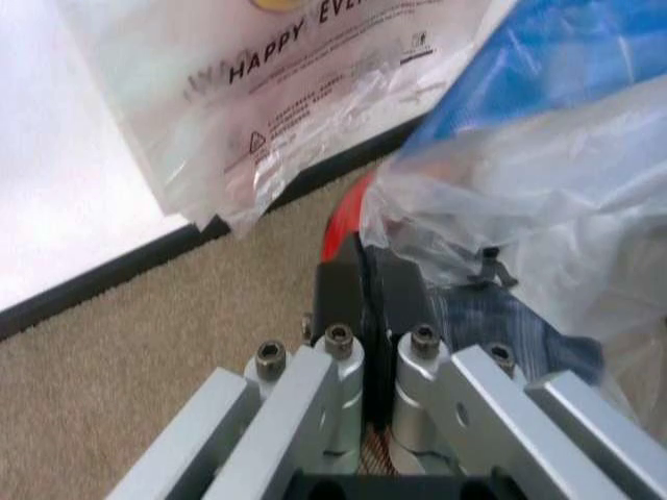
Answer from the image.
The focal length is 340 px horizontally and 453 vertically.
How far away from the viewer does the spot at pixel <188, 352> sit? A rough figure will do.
0.50 m.
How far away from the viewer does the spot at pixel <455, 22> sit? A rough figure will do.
0.35 m.
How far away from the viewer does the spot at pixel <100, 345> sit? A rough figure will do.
0.50 m.
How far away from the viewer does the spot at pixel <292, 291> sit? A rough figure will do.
0.54 m.
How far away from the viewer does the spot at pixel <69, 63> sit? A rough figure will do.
0.27 m.
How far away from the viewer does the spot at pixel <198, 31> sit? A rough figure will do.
0.23 m.
